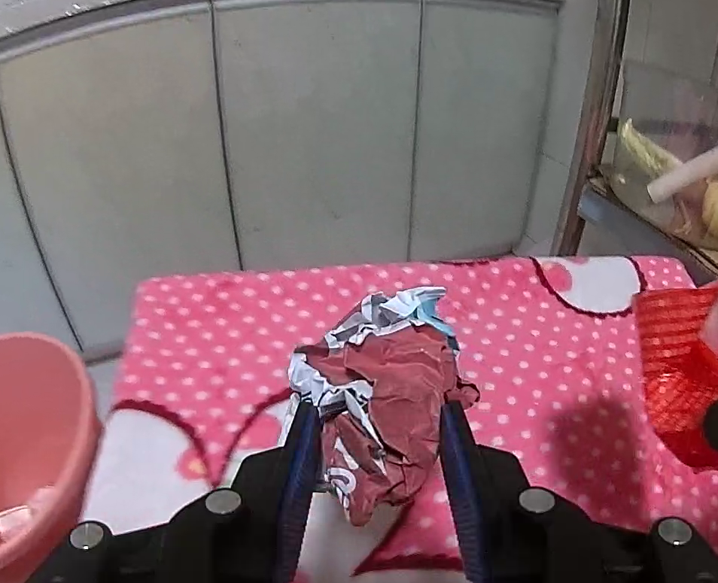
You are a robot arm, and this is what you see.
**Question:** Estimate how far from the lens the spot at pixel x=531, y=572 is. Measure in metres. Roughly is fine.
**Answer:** I'd estimate 0.06 metres.

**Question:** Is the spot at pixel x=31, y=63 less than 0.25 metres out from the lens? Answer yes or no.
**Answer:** no

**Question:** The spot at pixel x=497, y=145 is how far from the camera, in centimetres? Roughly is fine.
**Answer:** The depth is 103 centimetres.

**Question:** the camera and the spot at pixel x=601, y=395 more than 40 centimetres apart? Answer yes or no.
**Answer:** no

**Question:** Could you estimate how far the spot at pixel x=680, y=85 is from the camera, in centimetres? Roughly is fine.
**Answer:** About 40 centimetres.

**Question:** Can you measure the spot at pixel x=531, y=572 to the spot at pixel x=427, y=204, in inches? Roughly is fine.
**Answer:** It's about 41 inches.

